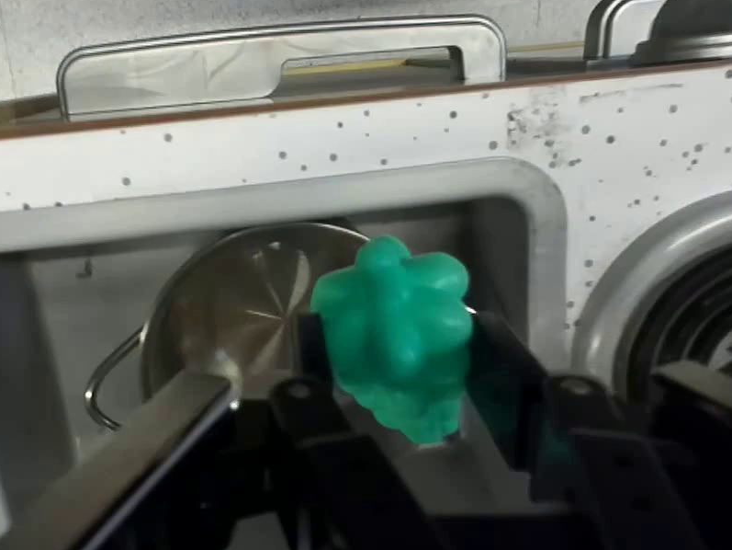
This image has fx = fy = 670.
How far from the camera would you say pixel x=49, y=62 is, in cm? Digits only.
73.0
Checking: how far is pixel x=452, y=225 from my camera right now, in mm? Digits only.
293
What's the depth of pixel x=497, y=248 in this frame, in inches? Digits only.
11.1
